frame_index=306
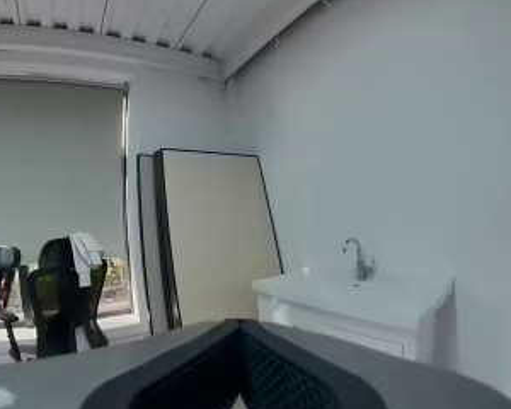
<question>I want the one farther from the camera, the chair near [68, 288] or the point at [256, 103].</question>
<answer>The point at [256, 103].</answer>
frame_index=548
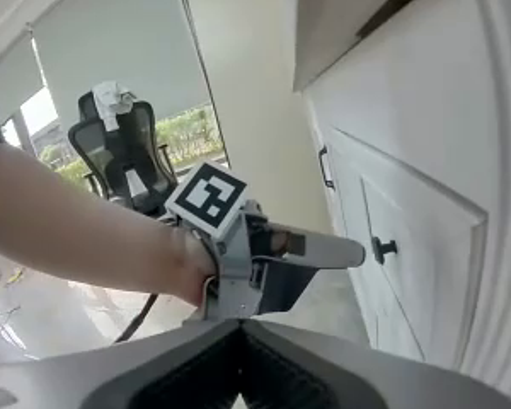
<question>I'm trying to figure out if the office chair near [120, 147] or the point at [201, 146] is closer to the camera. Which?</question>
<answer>The office chair near [120, 147].</answer>
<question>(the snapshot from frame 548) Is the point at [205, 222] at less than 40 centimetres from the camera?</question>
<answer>Yes.</answer>
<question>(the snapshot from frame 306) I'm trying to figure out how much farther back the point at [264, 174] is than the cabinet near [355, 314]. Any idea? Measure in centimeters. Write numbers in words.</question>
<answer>One hundred twenty-seven centimetres.</answer>
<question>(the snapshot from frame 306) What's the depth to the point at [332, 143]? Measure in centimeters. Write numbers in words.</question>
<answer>One hundred sixty-nine centimetres.</answer>
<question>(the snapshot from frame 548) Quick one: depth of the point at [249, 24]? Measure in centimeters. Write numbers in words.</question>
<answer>One hundred fifteen centimetres.</answer>
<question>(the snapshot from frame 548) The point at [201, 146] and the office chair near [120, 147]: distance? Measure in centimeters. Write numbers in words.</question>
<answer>Ninety-five centimetres.</answer>
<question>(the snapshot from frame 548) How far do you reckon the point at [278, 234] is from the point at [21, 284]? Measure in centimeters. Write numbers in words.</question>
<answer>Three hundred nine centimetres.</answer>
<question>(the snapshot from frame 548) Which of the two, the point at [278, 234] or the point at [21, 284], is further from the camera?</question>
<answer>The point at [21, 284].</answer>
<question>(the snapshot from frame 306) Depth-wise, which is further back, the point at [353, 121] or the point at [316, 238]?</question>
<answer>The point at [316, 238].</answer>
